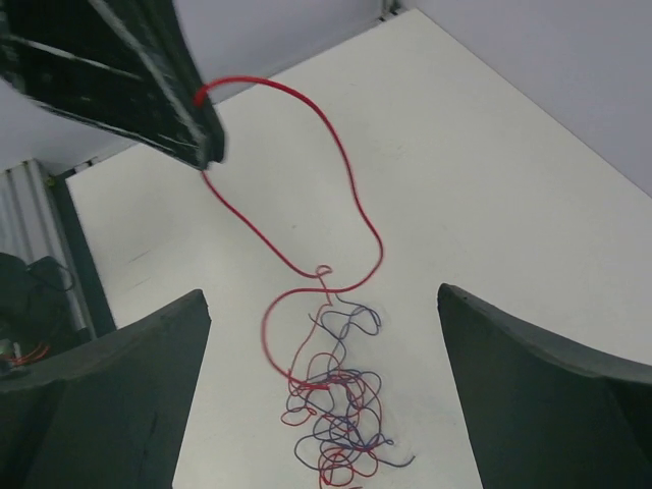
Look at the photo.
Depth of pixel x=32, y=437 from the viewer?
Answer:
0.060 m
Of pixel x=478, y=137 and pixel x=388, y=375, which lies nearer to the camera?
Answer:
pixel x=388, y=375
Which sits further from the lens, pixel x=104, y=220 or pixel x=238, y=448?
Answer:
pixel x=104, y=220
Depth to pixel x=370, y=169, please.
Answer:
0.594 m
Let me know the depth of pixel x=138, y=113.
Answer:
0.145 m
